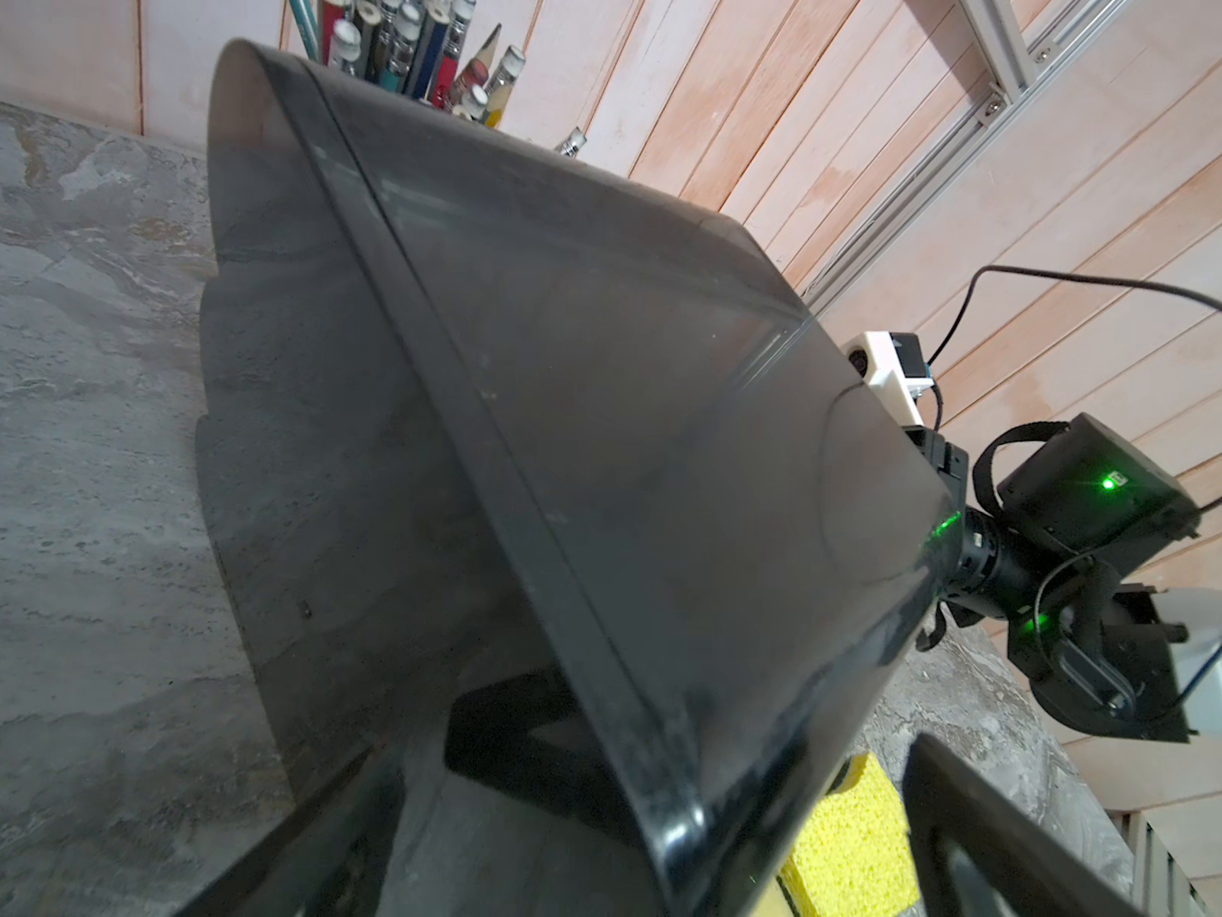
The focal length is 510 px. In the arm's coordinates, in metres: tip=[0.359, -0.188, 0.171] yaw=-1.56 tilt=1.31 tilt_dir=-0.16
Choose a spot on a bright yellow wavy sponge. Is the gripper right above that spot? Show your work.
Bright yellow wavy sponge: pixel (848, 873)
Spot straight below the gripper: (650, 760)
Error right in the image: about 0.219 m
Error up in the image: about 0.022 m, ignoring height (the point only appears below the landing spot because of the viewpoint)
Image right, in the arm's axes = (cos(yaw), sin(yaw)) = (cos(-1.56), sin(-1.56)) = (0.011, -1.000)
Image up, in the arm's axes = (-sin(yaw), cos(yaw)) = (1.000, 0.011)
Move = error right * image right + error up * image up = 0.219 * (0.011, -1.000) + 0.022 * (1.000, 0.011) = (0.024, -0.219) m
New position = tip + move = (0.359, -0.188) + (0.024, -0.219) = (0.383, -0.407) m
Distance to move = sqrt(0.024^2 + (-0.219)^2) = 0.220 m
Lined up (within 0.02 m)? 0.220 >= 0.02, so no
